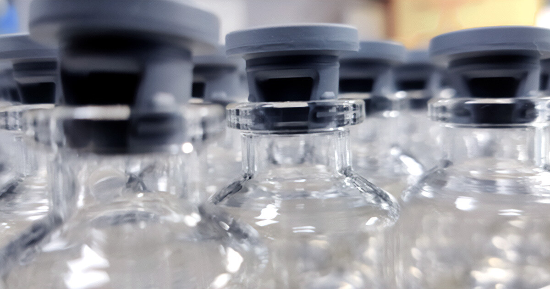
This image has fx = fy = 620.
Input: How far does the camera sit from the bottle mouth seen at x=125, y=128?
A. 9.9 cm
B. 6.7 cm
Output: B
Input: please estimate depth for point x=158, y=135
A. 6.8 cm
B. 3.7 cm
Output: A
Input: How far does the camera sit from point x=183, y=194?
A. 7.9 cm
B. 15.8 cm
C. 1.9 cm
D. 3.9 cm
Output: A
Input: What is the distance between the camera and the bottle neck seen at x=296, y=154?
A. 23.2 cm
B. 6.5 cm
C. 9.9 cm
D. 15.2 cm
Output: C
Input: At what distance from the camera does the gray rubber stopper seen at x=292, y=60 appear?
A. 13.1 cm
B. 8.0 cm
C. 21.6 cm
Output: B
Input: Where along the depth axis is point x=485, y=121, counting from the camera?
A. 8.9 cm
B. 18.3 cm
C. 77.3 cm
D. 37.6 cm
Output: A
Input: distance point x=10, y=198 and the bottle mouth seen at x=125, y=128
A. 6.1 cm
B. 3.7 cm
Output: B
